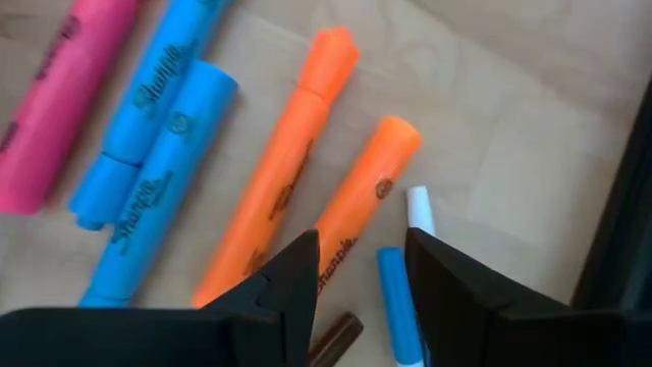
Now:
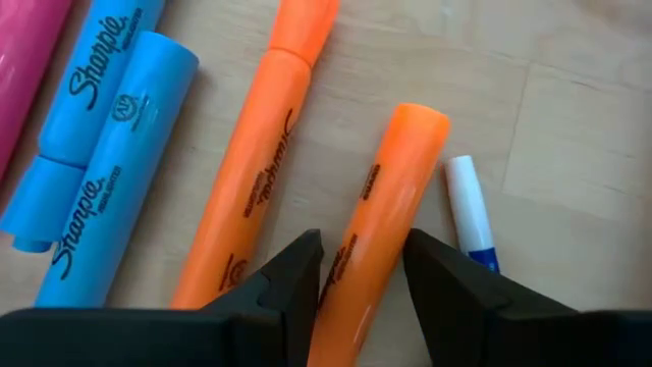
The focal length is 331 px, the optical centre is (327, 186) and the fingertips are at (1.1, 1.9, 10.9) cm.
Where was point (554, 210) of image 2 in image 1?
[501, 236]
